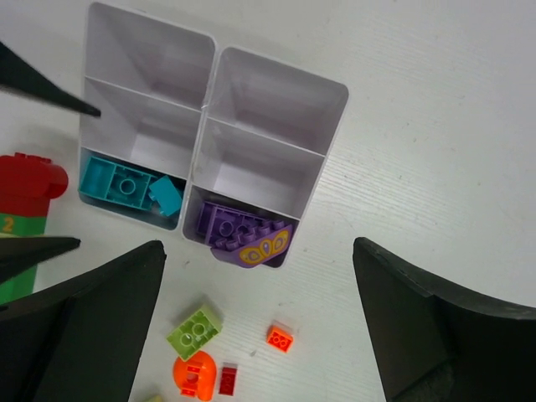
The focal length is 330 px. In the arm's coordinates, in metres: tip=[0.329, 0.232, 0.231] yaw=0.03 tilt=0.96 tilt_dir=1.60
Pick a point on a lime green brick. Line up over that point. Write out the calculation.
Lime green brick: pixel (202, 326)
Going straight down, the gripper lands at: (262, 239)
Error right in the image ≈ -0.064 m
Error up in the image ≈ -0.090 m
Image right, in the arm's axes = (cos(yaw), sin(yaw)) = (cos(0.03), sin(0.03)) = (1.000, 0.030)
Image up, in the arm's axes = (-sin(yaw), cos(yaw)) = (-0.030, 1.000)
Move = error right × image right + error up × image up = -0.064 × (1.000, 0.030) + (-0.090) × (-0.030, 1.000) = (-0.061, -0.092) m
Goal = tip + move = (0.329, 0.232) + (-0.061, -0.092) = (0.268, 0.140) m
Distance to move = √((-0.061)² + (-0.092)²) = 0.110 m
Lined up already (within 0.02 m)? 0.110 ≥ 0.02, so no
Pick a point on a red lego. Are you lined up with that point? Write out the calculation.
Red lego: pixel (30, 180)
Going straight down, the gripper lands at: (262, 239)
Error right in the image ≈ -0.230 m
Error up in the image ≈ 0.059 m
Image right, in the arm's axes = (cos(yaw), sin(yaw)) = (cos(0.03), sin(0.03)) = (1.000, 0.030)
Image up, in the arm's axes = (-sin(yaw), cos(yaw)) = (-0.030, 1.000)
Move = error right × image right + error up × image up = -0.230 × (1.000, 0.030) + 0.059 × (-0.030, 1.000) = (-0.232, 0.052) m
Goal = tip + move = (0.329, 0.232) + (-0.232, 0.052) = (0.097, 0.284) m
Distance to move = √((-0.232)² + 0.052²) = 0.238 m
Lined up (within 0.02 m)? 0.238 ≥ 0.02, so no
